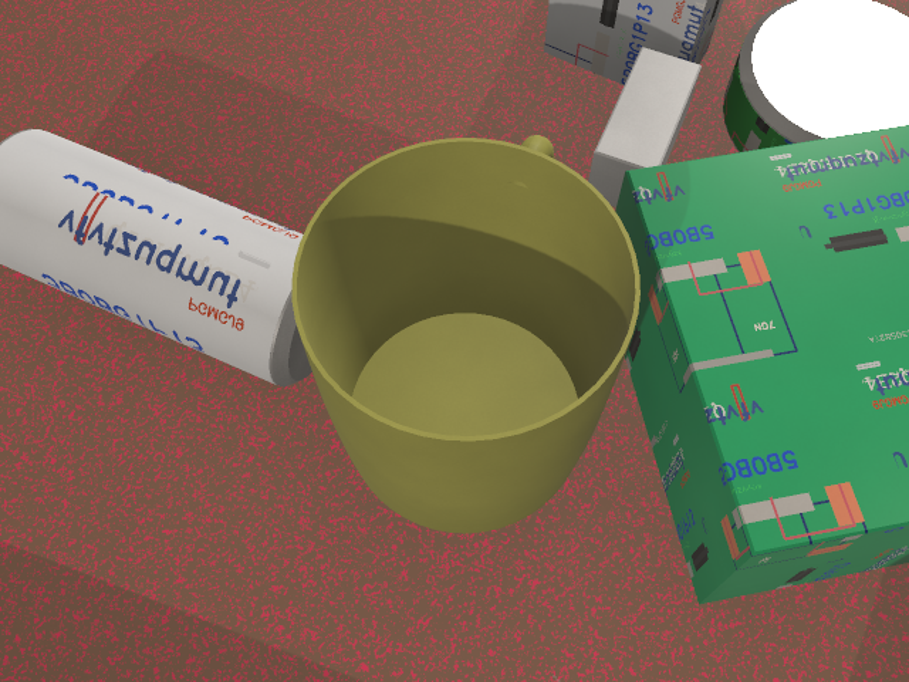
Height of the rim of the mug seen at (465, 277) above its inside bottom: 4 inches
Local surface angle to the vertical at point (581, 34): 0 degrees
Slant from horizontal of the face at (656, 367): 90 degrees
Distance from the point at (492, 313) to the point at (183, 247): 5 inches
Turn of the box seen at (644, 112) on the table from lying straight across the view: 67 degrees
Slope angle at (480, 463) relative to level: 90 degrees
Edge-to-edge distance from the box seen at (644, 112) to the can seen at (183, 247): 4 inches
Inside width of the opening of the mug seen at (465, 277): 4 inches
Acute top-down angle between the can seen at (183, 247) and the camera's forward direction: 64 degrees
